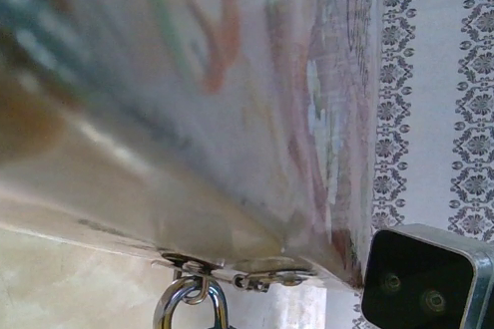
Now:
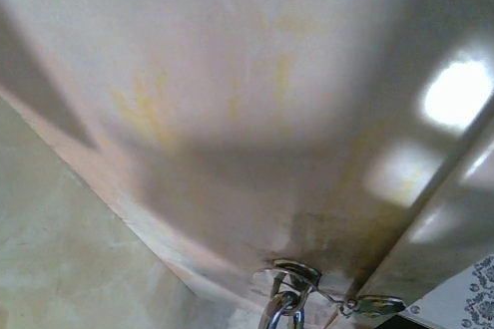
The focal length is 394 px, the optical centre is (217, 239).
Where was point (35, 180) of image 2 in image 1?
out of view
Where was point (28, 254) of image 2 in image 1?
out of view
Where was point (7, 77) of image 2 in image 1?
out of view
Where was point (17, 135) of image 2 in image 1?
out of view
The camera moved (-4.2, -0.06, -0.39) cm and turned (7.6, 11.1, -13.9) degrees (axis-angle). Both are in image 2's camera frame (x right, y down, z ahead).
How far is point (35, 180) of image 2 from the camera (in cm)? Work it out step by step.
In image 1: out of view, so can't triangulate
Depth ≈ 8.2 cm
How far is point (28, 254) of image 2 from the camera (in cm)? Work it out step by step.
In image 1: out of view, so can't triangulate
Depth ≈ 8.6 cm
